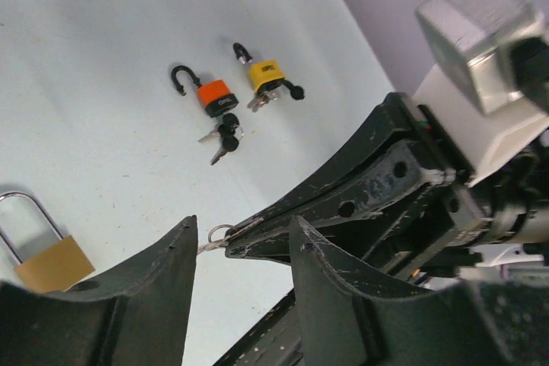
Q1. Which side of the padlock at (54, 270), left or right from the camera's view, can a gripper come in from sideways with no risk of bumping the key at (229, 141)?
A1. left

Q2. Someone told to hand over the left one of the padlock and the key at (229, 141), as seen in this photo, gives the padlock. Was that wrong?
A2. no

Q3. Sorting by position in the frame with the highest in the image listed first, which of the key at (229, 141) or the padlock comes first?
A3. the key

